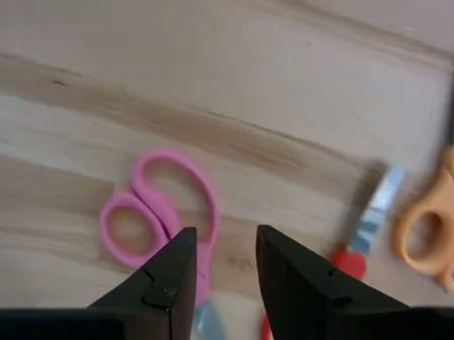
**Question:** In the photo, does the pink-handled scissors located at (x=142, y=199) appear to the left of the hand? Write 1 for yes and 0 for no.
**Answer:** 1

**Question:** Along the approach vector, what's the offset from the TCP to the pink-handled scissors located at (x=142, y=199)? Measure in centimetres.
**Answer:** 4.1 centimetres

